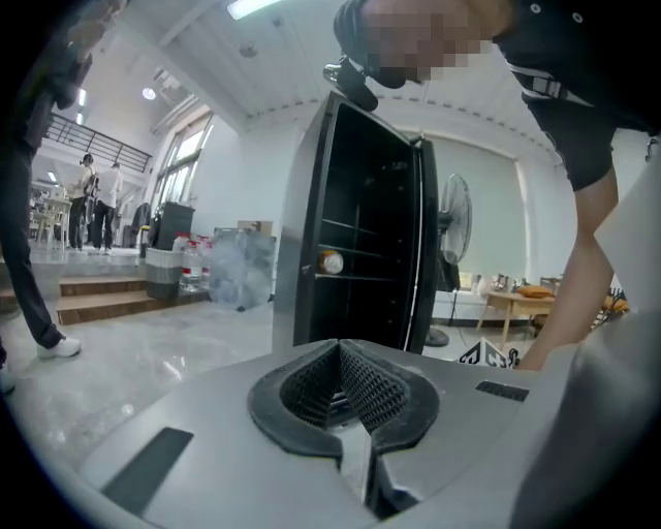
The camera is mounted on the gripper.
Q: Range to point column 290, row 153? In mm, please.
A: Approximately 1851 millimeters
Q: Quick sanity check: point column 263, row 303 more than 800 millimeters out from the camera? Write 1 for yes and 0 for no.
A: 1
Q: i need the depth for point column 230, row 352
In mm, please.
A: Approximately 701 millimeters
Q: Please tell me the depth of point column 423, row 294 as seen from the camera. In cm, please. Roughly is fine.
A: Approximately 44 centimeters
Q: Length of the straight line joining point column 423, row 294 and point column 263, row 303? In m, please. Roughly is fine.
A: Approximately 1.65 meters
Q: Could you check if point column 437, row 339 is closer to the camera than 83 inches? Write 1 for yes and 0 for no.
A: 1
